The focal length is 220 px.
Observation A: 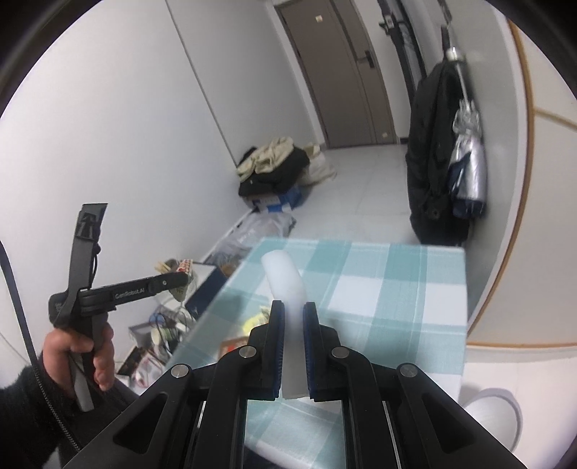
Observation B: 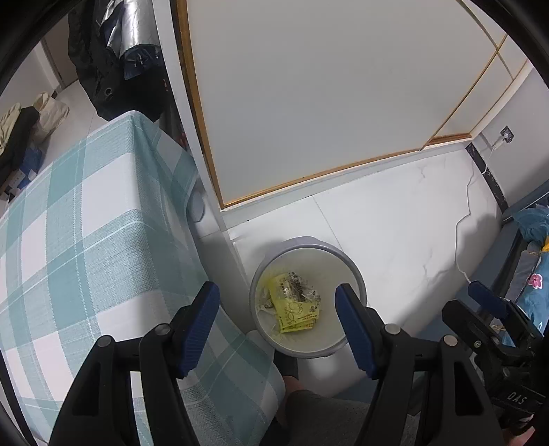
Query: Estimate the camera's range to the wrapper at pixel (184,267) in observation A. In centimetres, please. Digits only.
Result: 25.6
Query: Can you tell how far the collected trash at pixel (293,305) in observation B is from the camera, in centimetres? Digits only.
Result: 47.9
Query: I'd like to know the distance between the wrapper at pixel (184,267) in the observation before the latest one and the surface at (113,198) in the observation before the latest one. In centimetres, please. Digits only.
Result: 90.9
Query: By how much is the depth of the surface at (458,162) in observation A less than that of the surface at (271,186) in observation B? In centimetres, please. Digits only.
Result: 21.3
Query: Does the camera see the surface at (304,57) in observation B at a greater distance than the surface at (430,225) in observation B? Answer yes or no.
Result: No
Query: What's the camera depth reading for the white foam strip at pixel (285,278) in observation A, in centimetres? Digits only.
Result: 16.0
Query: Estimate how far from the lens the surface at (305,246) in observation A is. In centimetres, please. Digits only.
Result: 45.9
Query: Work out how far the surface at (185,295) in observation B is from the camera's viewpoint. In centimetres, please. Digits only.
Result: 18.5
